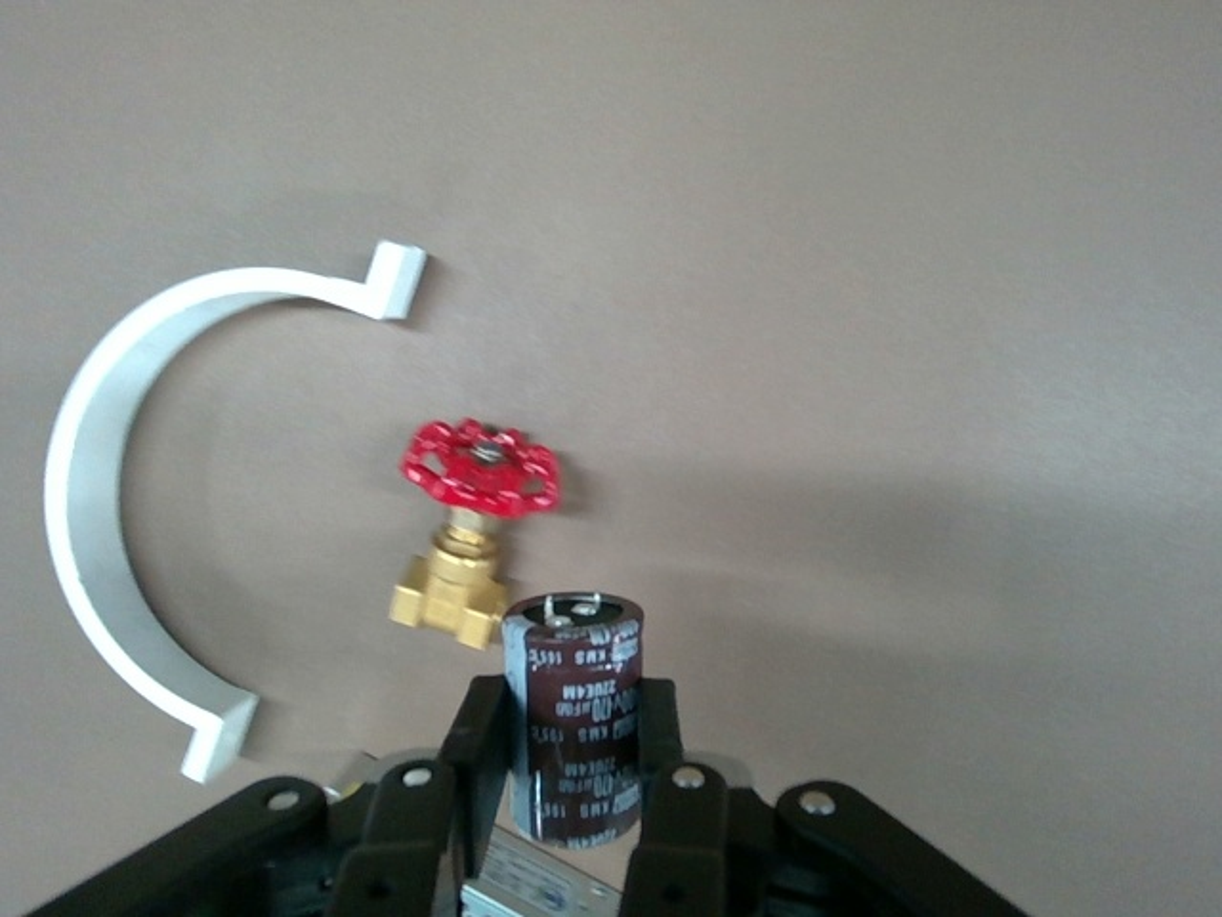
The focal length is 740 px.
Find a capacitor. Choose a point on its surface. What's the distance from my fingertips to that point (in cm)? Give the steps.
Where the fingertips would meet: pixel (570, 746), depth ≈ 16.4 cm
Capacitor: pixel (573, 711), depth ≈ 14.5 cm
Forward = object depth − fingertip depth = 14.5 − 16.4 = -1.9 cm
Right of the fingertips ≈ 0.2 cm
Down from the fingertips ≈ -1.4 cm
Distance = √(forward² + right² + down²) = √((-1.9)² + 0.2² + (-1.4)²) = 2.4 cm
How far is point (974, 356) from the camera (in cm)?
25.7
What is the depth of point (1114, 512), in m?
0.258
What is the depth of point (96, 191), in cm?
26.7
